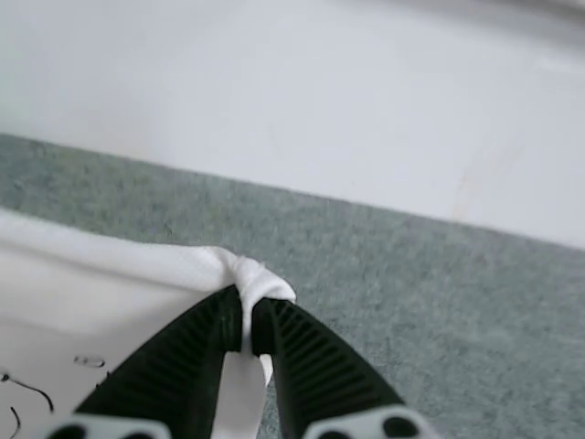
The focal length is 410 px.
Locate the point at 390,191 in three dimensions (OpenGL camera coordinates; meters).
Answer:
(0.110, 0.024, -0.439)

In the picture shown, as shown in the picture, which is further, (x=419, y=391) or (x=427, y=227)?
(x=427, y=227)

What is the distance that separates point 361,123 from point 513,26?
133 mm

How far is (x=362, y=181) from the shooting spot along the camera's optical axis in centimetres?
42.9

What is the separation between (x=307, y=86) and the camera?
14.12 inches

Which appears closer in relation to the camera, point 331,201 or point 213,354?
point 213,354

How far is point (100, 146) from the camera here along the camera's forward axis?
44.1 cm

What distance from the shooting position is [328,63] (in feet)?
1.120

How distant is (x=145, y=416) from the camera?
7.8cm

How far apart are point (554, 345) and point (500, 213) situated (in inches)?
5.32

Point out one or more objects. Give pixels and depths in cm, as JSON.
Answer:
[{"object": "white wall", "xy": [320, 92], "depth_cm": 36.1}]

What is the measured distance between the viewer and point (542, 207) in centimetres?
42.2

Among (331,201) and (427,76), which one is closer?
(427,76)

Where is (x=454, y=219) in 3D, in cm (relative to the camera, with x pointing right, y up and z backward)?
(18.3, -0.5, -45.3)

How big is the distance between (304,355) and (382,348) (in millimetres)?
259

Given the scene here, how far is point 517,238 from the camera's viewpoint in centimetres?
47.2

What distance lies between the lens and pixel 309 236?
416 mm

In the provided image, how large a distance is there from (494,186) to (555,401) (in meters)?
0.195
